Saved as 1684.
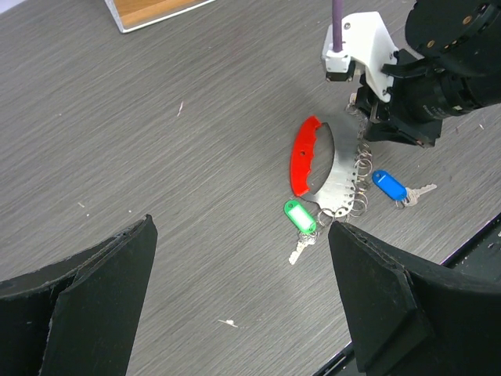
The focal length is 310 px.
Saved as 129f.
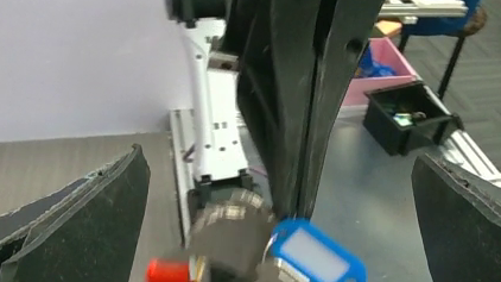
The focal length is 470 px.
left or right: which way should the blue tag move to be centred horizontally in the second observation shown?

left

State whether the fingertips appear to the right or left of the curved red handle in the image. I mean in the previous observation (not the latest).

left

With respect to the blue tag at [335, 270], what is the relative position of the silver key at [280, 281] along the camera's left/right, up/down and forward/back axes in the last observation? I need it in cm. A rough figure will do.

2 cm left, then 1 cm down, then 1 cm forward

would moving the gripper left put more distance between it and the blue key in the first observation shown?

yes

